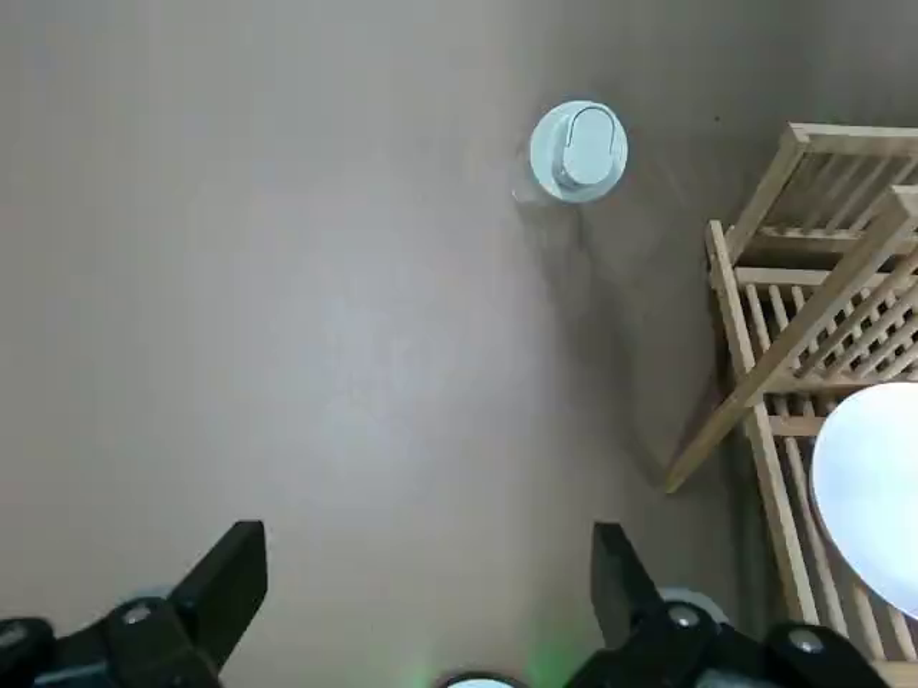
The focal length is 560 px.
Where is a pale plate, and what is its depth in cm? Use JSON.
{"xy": [875, 482], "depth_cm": 44.6}
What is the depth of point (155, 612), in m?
0.098
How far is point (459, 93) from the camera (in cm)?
54.9
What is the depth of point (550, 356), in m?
0.610
